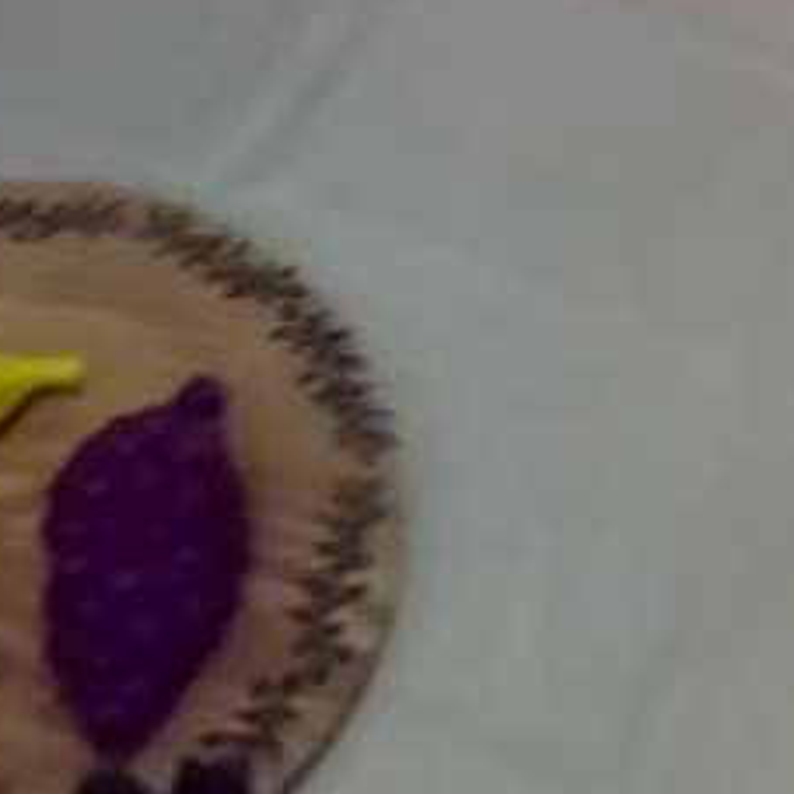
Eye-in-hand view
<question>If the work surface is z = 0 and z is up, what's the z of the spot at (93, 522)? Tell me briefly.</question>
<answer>Its height is 47 millimetres.</answer>
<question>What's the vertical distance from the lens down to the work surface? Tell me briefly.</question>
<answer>It's 403 millimetres up.</answer>
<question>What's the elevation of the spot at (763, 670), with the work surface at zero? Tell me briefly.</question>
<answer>Its height is 0 millimetres.</answer>
